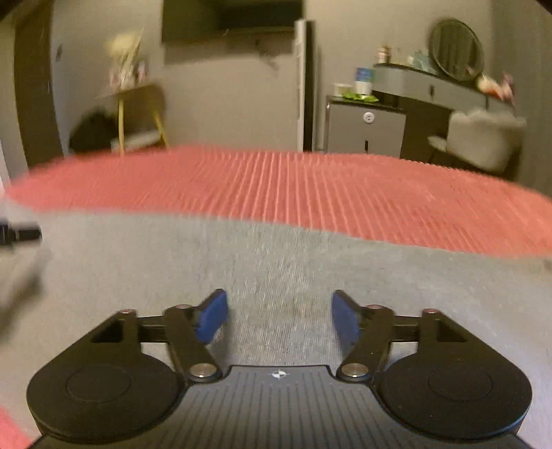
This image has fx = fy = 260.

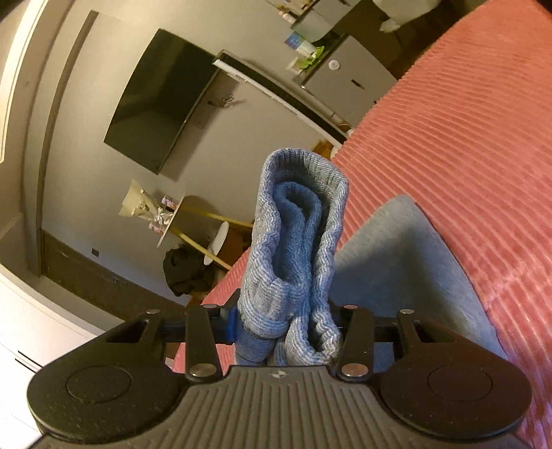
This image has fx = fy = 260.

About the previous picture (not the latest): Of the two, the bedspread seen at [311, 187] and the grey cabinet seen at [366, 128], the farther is the grey cabinet.
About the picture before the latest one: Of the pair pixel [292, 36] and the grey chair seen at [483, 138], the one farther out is pixel [292, 36].
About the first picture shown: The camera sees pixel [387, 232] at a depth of 10.0 inches.
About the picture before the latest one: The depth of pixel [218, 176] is 14.8 inches.
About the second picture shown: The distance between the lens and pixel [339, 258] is 15.2 inches.
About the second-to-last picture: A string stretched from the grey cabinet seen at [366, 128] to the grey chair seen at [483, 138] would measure 23.5 inches.
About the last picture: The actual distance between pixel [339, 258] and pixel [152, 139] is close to 68.5 inches.
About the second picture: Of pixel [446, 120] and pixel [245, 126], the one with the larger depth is pixel [245, 126].
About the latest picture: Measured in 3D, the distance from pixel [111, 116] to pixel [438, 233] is 83.0 inches.
